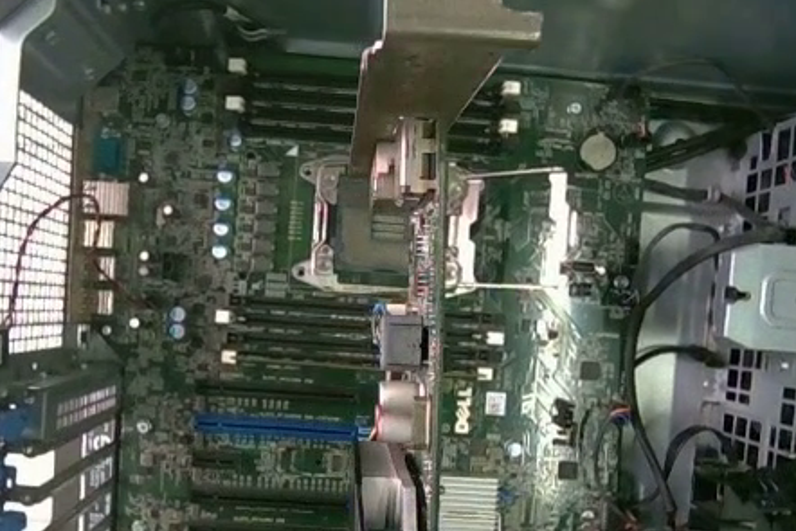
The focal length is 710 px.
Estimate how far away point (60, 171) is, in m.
0.334
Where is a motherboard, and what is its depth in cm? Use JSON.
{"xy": [258, 267], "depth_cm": 39.2}
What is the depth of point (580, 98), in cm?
39.3
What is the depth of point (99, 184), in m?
0.361
